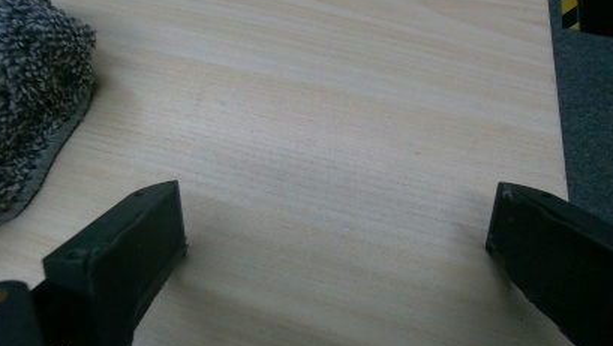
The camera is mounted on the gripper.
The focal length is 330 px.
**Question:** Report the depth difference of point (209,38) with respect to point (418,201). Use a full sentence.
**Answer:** Relative to point (418,201), point (209,38) is further back by 32 mm.

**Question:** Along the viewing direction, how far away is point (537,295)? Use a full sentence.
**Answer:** The camera is separated from point (537,295) by 75 mm.

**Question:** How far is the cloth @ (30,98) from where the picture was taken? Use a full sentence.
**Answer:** In camera coordinates, the cloth @ (30,98) has a depth of 105 mm.

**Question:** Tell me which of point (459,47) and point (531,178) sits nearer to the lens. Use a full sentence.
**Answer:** Between point (459,47) and point (531,178), the lens is nearest to point (531,178).

